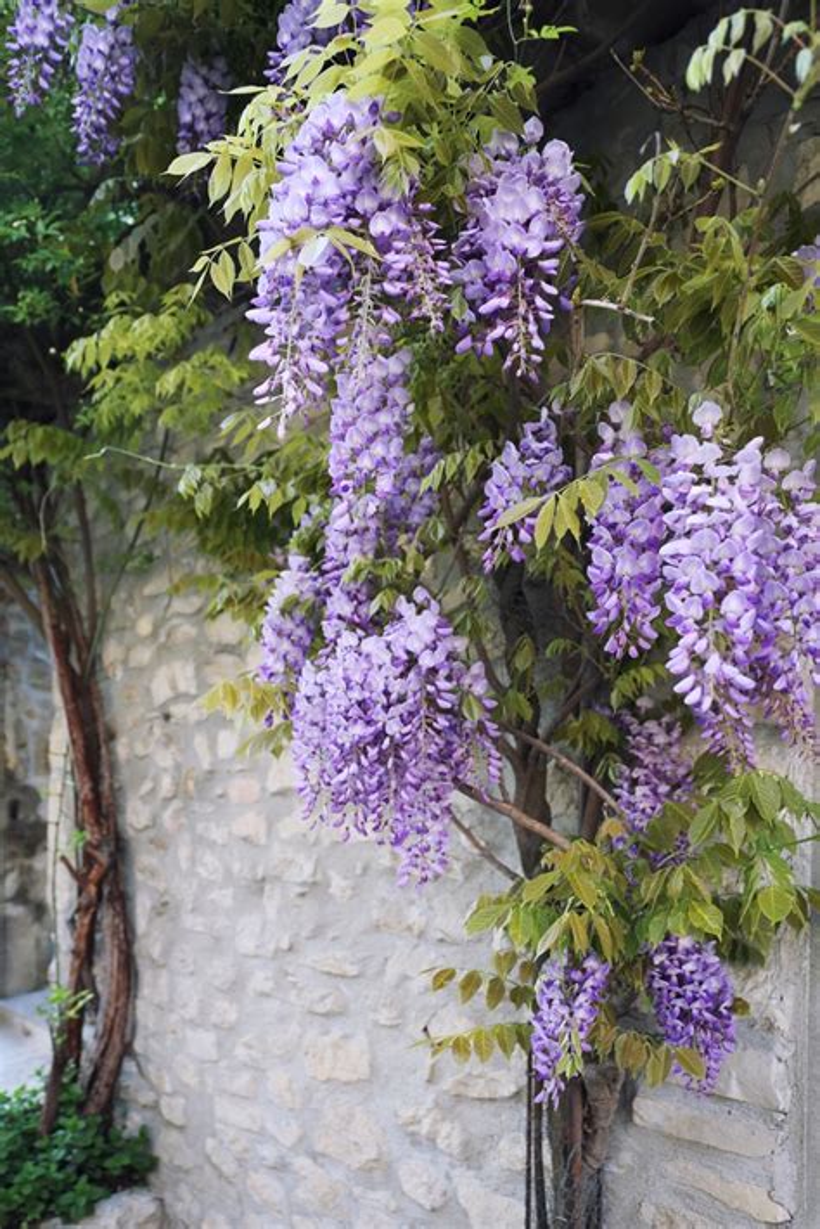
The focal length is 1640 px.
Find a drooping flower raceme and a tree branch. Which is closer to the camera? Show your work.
Drooping flower raceme: pixel (326, 277), depth ≈ 150.1 cm
Tree branch: pixel (566, 765), depth ≈ 172.3 cm
Depths: 150.1 < 172.3
Closer: drooping flower raceme
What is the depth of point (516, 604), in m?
1.894
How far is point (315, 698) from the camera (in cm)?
169.2
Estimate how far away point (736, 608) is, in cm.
138.1
